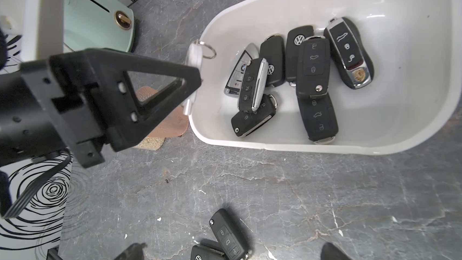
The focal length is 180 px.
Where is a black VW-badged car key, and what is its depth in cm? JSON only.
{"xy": [273, 46], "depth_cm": 24.3}
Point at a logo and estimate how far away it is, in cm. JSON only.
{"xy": [300, 38], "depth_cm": 22.4}
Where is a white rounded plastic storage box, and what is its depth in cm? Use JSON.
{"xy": [407, 16], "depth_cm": 17.2}
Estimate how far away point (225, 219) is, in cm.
25.0
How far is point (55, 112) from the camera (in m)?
0.106
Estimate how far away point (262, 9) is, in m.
0.221
